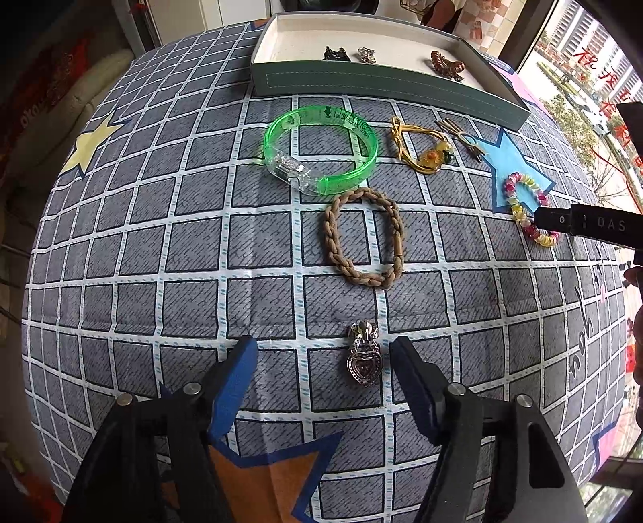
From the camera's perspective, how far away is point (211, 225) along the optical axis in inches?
5.44

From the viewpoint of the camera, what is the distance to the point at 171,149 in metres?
0.156

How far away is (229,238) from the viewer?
13.5 cm

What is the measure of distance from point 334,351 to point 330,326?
0.043ft

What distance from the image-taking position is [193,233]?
5.38 inches

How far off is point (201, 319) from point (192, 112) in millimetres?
186

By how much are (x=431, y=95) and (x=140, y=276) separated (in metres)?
0.275

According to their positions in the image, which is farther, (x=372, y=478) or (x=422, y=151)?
(x=422, y=151)

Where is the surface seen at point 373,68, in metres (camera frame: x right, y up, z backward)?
(0.040, 0.167, -0.147)

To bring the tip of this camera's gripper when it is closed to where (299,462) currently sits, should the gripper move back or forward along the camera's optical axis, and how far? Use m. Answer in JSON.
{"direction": "back", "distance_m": 0.026}

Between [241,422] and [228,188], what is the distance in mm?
140

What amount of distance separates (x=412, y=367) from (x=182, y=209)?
6.29 inches

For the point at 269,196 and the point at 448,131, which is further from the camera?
the point at 448,131

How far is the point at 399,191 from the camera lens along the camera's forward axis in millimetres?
149

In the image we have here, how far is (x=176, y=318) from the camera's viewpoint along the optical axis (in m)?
0.123

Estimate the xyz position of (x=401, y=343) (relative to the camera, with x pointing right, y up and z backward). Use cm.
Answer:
(3.6, -3.1, -10.7)

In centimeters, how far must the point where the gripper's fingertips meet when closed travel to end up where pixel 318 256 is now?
4.5

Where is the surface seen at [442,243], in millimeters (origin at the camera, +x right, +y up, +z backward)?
(74, 19, -142)

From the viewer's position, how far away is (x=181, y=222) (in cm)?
13.9

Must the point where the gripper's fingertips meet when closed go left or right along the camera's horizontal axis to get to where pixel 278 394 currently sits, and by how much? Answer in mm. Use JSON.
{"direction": "left", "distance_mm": 23}

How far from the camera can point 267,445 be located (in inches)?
4.20

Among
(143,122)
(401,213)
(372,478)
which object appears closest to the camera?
(372,478)

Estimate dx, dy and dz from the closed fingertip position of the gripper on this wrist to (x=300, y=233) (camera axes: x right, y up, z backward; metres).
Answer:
(-0.013, 0.058, -0.008)

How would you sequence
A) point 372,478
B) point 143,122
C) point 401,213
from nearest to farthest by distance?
point 372,478 → point 401,213 → point 143,122

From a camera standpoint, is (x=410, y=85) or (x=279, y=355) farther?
(x=410, y=85)

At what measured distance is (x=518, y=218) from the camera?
0.490ft

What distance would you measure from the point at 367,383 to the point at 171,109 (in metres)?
0.286
